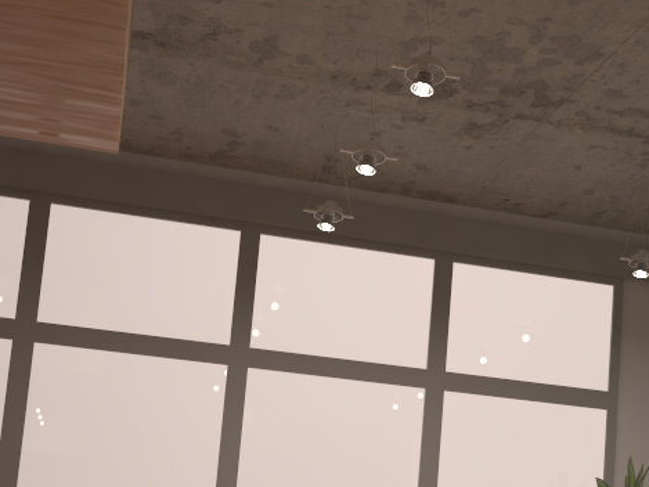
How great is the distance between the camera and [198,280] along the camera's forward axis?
6.18 metres

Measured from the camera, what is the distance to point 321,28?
4727 millimetres

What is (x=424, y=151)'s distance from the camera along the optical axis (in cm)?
584

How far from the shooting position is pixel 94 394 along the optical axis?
19.5 feet

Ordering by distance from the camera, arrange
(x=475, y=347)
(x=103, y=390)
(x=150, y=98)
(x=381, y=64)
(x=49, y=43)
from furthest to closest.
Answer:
(x=475, y=347), (x=103, y=390), (x=150, y=98), (x=381, y=64), (x=49, y=43)

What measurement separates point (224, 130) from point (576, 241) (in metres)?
2.01

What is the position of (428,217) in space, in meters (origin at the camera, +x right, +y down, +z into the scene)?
(0.54, -0.13, 6.45)

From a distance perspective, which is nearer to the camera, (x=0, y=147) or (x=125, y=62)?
(x=125, y=62)

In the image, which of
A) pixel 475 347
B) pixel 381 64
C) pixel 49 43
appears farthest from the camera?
pixel 475 347

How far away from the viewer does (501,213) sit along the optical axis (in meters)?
6.59

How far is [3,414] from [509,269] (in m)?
2.67

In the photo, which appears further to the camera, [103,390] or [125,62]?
[103,390]

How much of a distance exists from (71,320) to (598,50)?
2847 mm

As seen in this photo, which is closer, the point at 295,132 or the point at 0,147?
the point at 295,132

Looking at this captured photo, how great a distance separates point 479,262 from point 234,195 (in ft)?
4.34

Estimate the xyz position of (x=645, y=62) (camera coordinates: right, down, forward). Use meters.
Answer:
(1.22, -0.68, 4.70)

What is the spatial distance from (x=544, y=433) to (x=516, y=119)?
1.83 metres

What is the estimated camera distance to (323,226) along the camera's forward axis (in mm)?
5535

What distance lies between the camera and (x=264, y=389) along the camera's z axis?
6098mm

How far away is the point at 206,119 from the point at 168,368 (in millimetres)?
1225

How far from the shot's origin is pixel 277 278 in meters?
6.25

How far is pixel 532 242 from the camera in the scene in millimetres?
6524

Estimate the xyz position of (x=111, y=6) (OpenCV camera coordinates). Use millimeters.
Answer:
(-480, -532, 2941)
